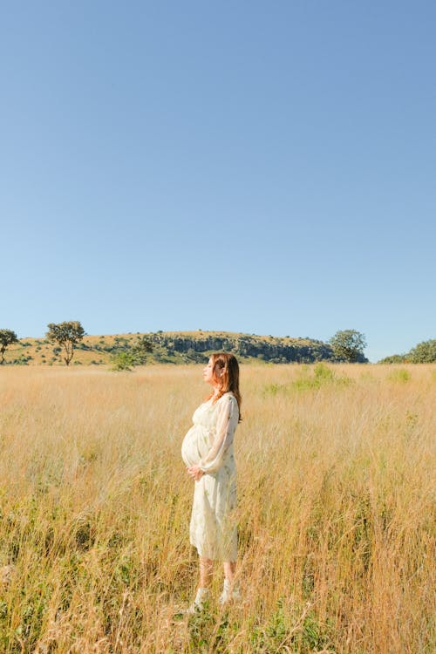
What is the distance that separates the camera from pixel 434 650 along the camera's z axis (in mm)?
2467

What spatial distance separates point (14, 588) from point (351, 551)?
2546 mm

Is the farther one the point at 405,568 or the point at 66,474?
the point at 66,474

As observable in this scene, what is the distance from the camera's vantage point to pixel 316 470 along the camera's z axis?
15.8ft

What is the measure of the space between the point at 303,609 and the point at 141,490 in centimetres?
264

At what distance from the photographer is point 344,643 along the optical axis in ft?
8.52

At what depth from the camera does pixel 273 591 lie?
9.89 ft

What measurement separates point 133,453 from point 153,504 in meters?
1.71

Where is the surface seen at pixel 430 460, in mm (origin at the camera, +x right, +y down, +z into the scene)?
(2513, 1584, 5332)

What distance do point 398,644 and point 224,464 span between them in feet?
4.73

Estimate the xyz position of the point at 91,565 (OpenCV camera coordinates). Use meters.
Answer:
(-0.86, 1.63, 3.07)

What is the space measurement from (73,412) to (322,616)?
693 centimetres

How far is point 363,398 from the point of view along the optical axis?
1014 cm

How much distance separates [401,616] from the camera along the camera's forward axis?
8.88 feet

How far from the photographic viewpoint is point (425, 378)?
14.2m

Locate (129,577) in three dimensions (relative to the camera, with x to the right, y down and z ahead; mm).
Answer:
(-606, 1716, 3084)

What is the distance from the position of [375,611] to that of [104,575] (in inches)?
70.5

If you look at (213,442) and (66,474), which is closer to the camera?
(213,442)

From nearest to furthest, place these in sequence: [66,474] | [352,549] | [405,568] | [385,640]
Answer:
[385,640] → [405,568] → [352,549] → [66,474]

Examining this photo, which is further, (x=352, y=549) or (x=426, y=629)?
(x=352, y=549)

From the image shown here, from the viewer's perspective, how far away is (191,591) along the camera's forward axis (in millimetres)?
3268

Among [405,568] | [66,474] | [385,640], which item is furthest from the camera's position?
[66,474]

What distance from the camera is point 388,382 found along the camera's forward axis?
44.5ft
